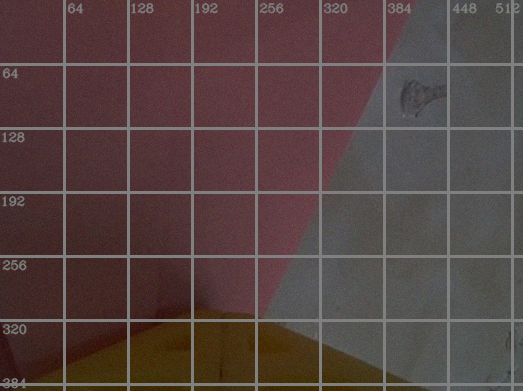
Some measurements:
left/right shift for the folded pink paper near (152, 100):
Left 1.0 centimetres
